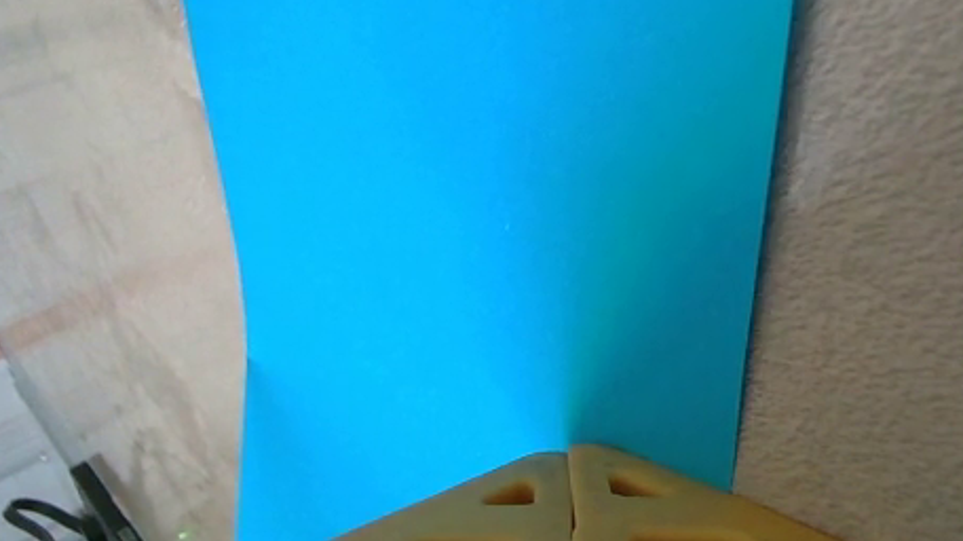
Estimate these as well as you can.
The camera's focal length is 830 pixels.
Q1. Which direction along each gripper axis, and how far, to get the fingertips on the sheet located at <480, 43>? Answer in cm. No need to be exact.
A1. 1cm to the left, then 5cm up, then 0cm forward

